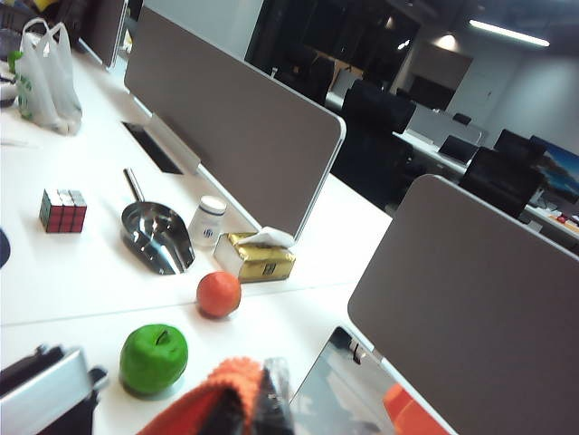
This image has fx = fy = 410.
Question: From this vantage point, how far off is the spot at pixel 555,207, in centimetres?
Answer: 351.0 cm

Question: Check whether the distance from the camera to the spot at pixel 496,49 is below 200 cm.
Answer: No

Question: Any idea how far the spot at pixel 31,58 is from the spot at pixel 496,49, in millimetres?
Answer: 5225 mm

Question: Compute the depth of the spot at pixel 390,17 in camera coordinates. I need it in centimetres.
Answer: 530.4 cm

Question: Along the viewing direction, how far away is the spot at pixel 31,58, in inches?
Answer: 40.5 in

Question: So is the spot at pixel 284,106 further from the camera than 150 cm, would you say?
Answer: No

